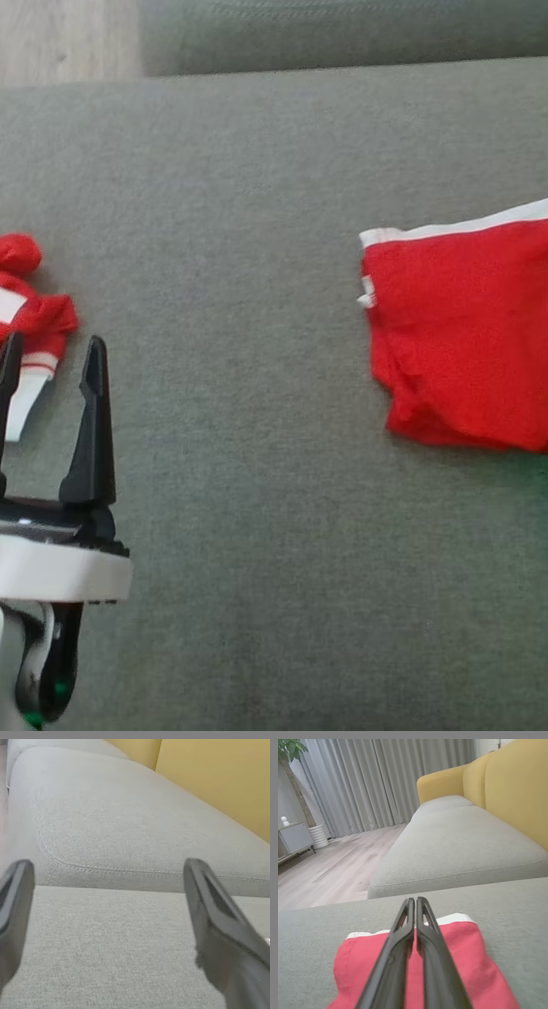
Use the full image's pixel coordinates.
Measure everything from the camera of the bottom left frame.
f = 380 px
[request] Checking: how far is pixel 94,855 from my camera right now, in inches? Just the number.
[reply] 23.8
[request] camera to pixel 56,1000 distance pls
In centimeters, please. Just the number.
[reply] 25.9
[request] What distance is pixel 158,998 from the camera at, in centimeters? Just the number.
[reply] 28.1
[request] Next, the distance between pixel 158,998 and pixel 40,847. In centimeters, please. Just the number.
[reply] 40.9
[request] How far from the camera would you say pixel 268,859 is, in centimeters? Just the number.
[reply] 76.0
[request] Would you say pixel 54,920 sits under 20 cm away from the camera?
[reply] no
